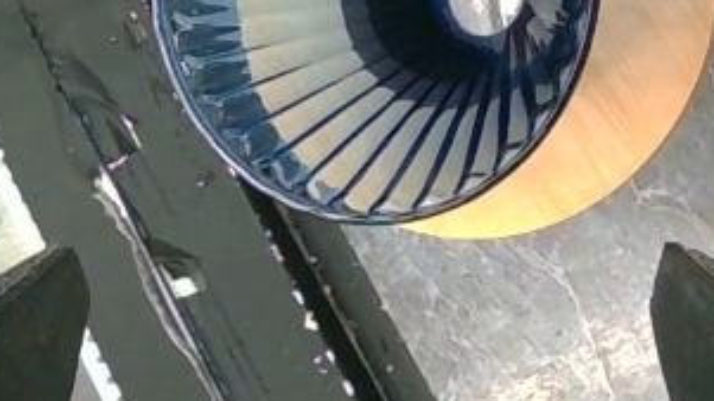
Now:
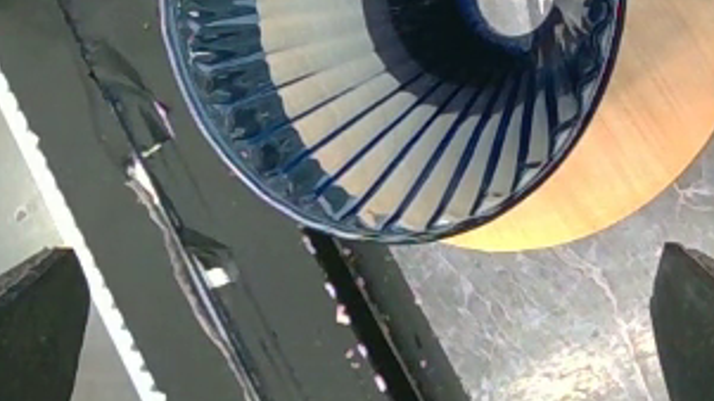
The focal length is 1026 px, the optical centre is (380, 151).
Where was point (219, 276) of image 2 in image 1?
[187, 286]
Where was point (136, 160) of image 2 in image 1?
[103, 172]
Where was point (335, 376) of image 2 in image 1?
[303, 382]
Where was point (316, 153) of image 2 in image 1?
[298, 145]
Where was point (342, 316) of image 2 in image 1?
[310, 323]
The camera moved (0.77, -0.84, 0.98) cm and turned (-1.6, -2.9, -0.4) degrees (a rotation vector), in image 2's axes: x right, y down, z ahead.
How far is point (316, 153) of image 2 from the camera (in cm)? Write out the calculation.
Same point in image 1: (298, 145)
Lens distortion: small
With the camera's turn undone = (298, 145) rotated by (1.6, 2.9, 0.4) degrees = (350, 116)
Parallax in y = 116 − 153 = -37 px
Pixels from centre = 116 − 151 = -35 px
Depth = (focal length × move down − pixels from centre × move ahead) / parallax = (1026 × (-0.84) − (-35) × 0.98) / (-37) = (-861.84 − (-34.3)) / (-37) = -827.54 / (-37) = 22.4 cm
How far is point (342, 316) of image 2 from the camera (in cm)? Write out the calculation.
Same point in image 1: (310, 323)
Lens distortion: small
With the camera's turn undone = (310, 323) rotated by (1.6, 2.9, 0.4) degrees = (361, 293)
Parallax in y = 293 − 316 = -23 px
Pixels from centre = 293 − 151 = 142 px
Depth = (focal length × move down − pixels from centre × move ahead) / parallax = (1026 × (-0.84) − 142 × 0.98) / (-23) = (-861.84 − 139.16) / (-23) = -1001 / (-23) = 43.5 cm
